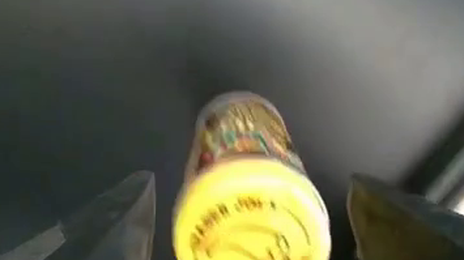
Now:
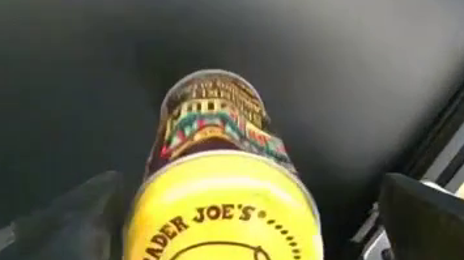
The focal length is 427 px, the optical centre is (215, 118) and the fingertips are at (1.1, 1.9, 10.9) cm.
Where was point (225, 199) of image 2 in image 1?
[257, 195]
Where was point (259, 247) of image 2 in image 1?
[281, 235]
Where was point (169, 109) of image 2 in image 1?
[208, 121]
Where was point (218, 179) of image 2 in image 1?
[252, 179]
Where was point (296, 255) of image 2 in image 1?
[308, 244]
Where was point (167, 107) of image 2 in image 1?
[207, 120]
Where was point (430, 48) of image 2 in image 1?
[432, 86]
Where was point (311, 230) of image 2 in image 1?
[321, 226]
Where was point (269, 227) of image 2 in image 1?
[289, 219]
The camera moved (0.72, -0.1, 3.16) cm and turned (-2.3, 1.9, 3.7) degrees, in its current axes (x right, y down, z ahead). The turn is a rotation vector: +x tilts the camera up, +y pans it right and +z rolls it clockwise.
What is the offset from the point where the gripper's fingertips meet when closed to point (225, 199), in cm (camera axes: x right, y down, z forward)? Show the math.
Same point in image 1: (257, 195)
Lens distortion: small
Corrected for the turn = (257, 195) rotated by (2.3, -1.9, -3.7) degrees = (247, 175)
Parallax in y = 175 - 199 = -24 px
Pixels from centre = 175 - 118 = 57 px
Depth = (focal length * move down - pixels from centre * move ahead) / parallax = (427 * (-0.1) - 57 * 3.16) / (-24) = (-42.7 - 180.12) / (-24) = -222.82 / (-24) = 9.3 cm
Right of the camera = (x - centre x) * depth / focal length = (225 - 215) * 9.3 / 427 = 0.2 cm
Down from the camera = (y - centre y) * depth / focal length = (199 - 118) * 9.3 / 427 = 1.8 cm
From the fingertips = (right, down, depth) - fingertips = (0.2, 1.8, 9.3) - (1.1, 1.9, 10.9) = (-0.9, -0.1, -1.6) cm
Is that point where the fingertips would close? yes
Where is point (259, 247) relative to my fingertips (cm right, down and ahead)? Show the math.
Same point in image 1: (281, 235)
Lens distortion: small
Corrected for the turn = (281, 235) rotated by (2.3, -1.9, -3.7) degrees = (273, 212)
Parallax in y = 212 - 247 = -35 px
Pixels from centre = 212 - 118 = 94 px
Depth = (focal length * move down - pixels from centre * move ahead) / parallax = (427 * (-0.1) - 94 * 3.16) / (-35) = (-42.7 - 297.04) / (-35) = -339.74 / (-35) = 9.7 cm
Right of the camera = (x - centre x) * depth / focal length = (259 - 215) * 9.7 / 427 = 1.0 cm
Down from the camera = (y - centre y) * depth / focal length = (247 - 118) * 9.7 / 427 = 2.9 cm
From the fingertips = (right, down, depth) - fingertips = (1.0, 2.9, 9.7) - (1.1, 1.9, 10.9) = (-0.1, 1.0, -1.2) cm
Is that point where the fingertips would close? yes
